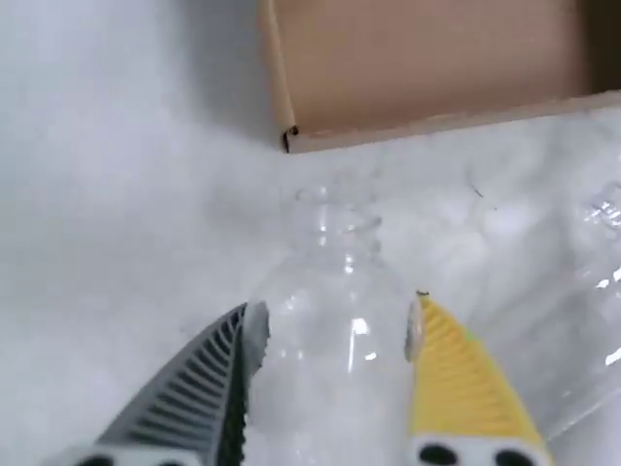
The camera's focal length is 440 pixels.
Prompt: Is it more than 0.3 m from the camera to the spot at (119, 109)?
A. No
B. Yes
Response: A

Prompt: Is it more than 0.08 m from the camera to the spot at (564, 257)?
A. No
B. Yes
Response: B

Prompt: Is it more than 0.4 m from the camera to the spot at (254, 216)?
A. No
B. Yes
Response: A

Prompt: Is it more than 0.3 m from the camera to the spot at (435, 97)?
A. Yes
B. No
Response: B

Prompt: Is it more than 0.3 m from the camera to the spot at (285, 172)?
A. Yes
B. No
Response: B

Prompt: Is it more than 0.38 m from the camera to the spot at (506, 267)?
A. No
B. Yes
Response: A

